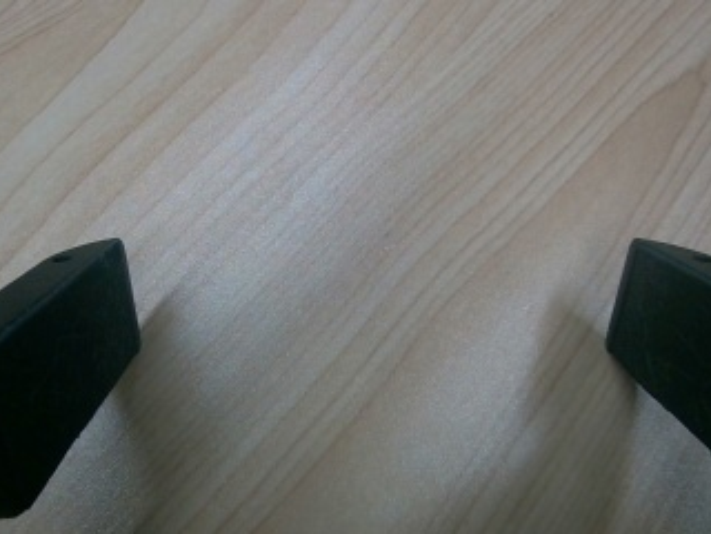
Please compute the straight-line distance between the surface at (101, 208) and the surface at (232, 23). Answer: Around 6.1 cm, point to point.
What's the camera-distance offset of the surface at (232, 23) beyond the surface at (101, 208)? Answer: It's 2.2 cm farther away.
Is the surface at (216, 337) more remote from the camera than the surface at (76, 417)? True or false? Answer: True
More than 20 cm between the camera and the surface at (478, 34)? True or false? Answer: False
i need the depth for the surface at (134, 152) Answer: The surface at (134, 152) sits about 11.1 cm away.
What's the depth of the surface at (194, 181) in this frame? Answer: The camera is 10.8 cm from the surface at (194, 181).
